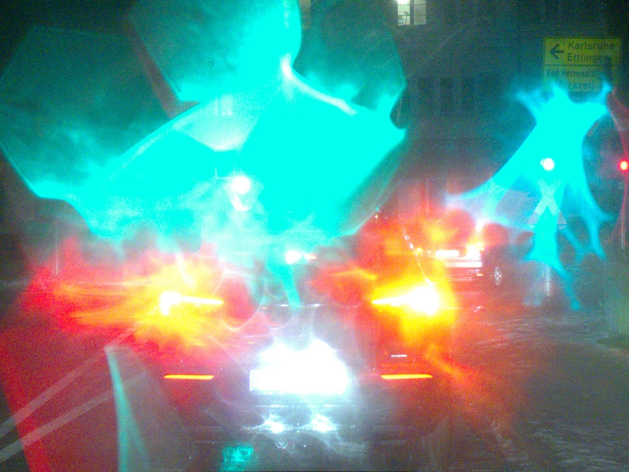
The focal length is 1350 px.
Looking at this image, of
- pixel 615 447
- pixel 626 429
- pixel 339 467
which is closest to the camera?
pixel 339 467

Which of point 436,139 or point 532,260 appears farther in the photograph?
point 436,139

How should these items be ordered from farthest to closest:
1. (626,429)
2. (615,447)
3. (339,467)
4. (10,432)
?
(10,432)
(626,429)
(615,447)
(339,467)

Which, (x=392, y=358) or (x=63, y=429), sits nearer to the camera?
(x=392, y=358)

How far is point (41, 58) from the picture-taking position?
7153cm

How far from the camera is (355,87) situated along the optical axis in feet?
159

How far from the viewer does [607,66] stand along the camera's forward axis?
2508 centimetres

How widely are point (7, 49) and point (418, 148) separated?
981 inches

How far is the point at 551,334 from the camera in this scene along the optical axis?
17.1 m

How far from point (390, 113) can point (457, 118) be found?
2348 millimetres

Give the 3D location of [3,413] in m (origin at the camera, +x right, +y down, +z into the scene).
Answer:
(-2.56, 1.45, 11.07)

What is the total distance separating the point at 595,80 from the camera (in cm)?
2515

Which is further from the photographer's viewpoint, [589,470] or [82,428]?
[82,428]

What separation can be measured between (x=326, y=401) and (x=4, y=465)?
98.6 inches

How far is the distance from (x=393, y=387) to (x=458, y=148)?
40878 millimetres

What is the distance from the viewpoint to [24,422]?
1043cm

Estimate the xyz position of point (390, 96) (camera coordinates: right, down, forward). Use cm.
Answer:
(272, -492, 4786)

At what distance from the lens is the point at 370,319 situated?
7.29 metres

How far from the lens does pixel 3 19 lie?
68403 millimetres

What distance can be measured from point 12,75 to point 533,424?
203 feet

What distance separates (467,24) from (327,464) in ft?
137

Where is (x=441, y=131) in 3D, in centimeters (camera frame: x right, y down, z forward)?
(449, -368, 4760)

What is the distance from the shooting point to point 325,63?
4846cm
